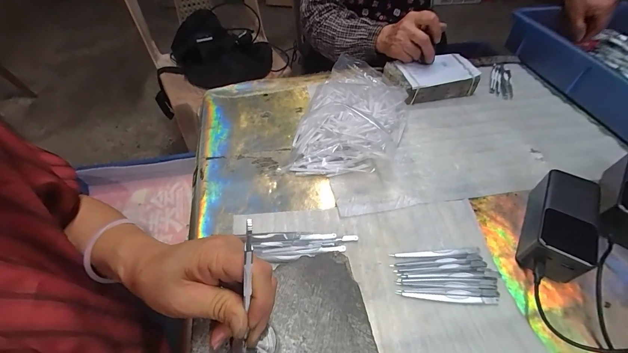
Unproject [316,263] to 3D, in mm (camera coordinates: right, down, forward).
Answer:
(2, 86, 274)

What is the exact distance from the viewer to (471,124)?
48.6 centimetres

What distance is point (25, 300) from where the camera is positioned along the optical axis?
0.19m

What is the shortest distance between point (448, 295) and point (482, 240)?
0.09m

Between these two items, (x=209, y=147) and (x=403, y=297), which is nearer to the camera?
(x=403, y=297)

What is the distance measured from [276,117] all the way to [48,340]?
39.8cm

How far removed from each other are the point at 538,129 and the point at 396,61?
10.72 inches

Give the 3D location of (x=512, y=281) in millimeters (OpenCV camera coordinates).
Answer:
(228, 120, 319)

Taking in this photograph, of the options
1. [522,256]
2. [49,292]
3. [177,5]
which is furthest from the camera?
[177,5]

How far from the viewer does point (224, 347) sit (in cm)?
23.0

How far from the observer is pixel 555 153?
0.44 meters

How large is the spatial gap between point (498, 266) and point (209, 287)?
1.055ft

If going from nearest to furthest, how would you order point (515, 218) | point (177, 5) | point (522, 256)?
point (522, 256) < point (515, 218) < point (177, 5)

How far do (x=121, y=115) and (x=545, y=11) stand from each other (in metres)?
1.75

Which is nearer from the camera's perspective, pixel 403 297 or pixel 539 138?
pixel 403 297

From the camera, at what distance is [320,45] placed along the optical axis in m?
0.69

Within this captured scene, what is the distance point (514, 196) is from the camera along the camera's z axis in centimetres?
39.5

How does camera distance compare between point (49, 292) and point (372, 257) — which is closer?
point (49, 292)

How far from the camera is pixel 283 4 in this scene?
2192mm

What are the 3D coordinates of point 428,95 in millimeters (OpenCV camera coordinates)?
(214, -152, 520)

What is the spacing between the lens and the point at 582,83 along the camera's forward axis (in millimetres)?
511

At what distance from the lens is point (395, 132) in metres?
0.44

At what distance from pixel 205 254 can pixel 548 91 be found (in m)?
0.69
